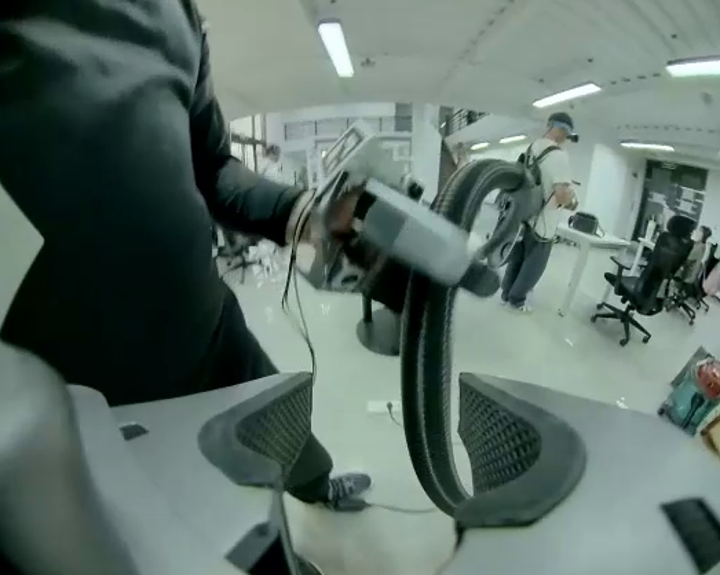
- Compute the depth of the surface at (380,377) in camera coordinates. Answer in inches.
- 49 in
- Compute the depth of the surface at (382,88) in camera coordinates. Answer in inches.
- 112 in
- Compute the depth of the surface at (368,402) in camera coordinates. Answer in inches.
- 44 in
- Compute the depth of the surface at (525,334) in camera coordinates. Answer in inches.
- 54 in
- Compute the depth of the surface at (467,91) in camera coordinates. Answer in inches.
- 100 in
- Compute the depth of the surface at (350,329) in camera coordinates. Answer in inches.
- 66 in
